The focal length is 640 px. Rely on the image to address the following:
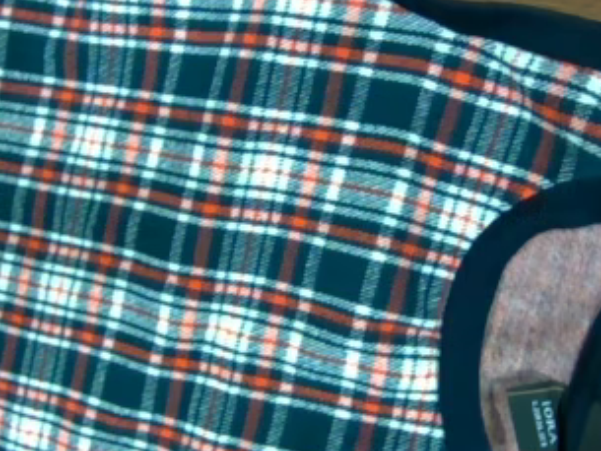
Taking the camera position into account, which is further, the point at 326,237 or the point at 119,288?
the point at 119,288

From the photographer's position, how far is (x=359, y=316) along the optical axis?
0.271 metres

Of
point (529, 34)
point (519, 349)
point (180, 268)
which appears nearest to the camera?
point (529, 34)

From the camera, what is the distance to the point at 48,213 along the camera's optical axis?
0.993ft

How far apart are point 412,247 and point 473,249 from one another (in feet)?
0.082

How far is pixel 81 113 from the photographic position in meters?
0.296

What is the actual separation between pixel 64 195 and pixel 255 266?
99 millimetres

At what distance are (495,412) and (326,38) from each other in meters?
0.170

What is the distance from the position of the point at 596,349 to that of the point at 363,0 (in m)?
0.166

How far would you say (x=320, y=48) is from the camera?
0.866 feet

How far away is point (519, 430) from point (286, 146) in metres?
0.149

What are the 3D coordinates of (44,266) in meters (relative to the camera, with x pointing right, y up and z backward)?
(-0.123, -0.020, -0.306)

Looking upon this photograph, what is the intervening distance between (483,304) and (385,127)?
0.083 meters

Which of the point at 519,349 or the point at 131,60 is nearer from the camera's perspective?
the point at 519,349

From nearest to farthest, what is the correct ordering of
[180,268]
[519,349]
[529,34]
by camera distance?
[529,34] < [519,349] < [180,268]

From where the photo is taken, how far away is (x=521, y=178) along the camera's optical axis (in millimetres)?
256

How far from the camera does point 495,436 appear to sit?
26.8 centimetres

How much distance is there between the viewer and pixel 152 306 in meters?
0.293

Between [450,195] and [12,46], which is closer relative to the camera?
[450,195]

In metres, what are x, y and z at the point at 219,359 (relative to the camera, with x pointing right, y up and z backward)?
(-0.036, -0.060, -0.290)

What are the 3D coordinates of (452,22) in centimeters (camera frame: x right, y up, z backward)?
(6.0, 8.1, -25.1)

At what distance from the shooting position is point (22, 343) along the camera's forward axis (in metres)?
0.311

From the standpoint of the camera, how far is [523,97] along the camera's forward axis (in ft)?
0.817
